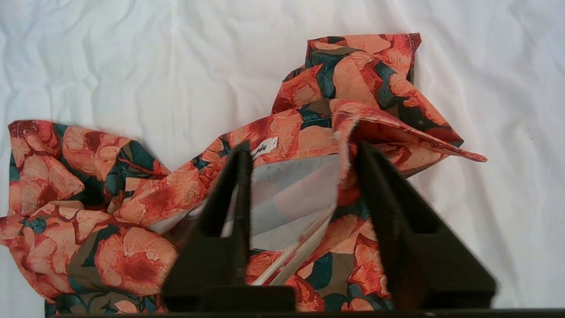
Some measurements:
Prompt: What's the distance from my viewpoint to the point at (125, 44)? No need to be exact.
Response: Estimated at 34 cm.

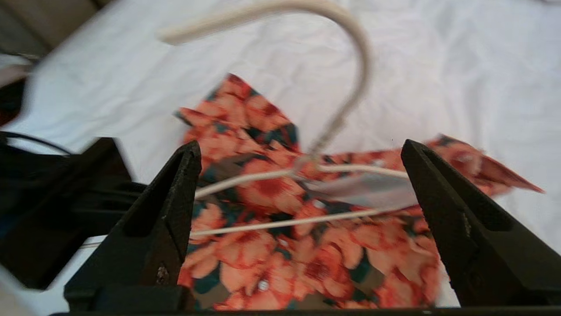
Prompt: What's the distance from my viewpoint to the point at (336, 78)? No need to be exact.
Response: Estimated at 55 cm.

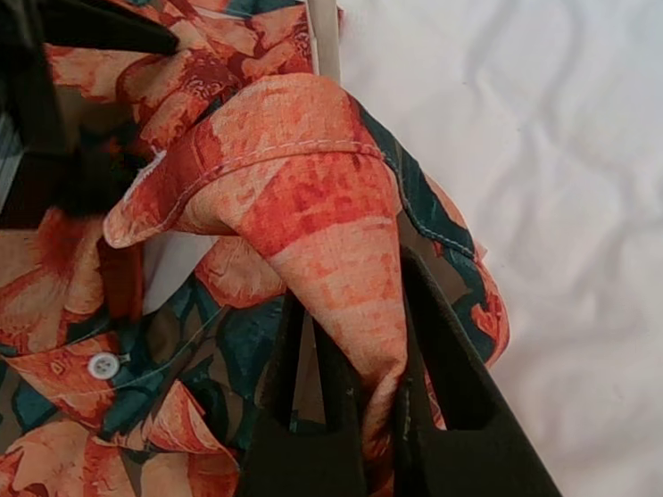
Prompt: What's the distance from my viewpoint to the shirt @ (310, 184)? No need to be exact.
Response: Estimated at 9 cm.

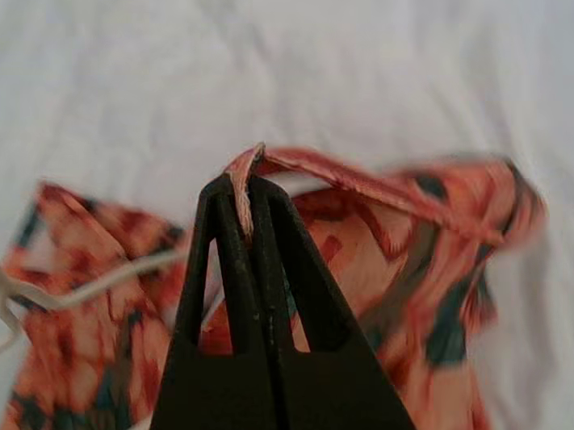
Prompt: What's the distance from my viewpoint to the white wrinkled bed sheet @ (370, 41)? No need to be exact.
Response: Estimated at 58 cm.

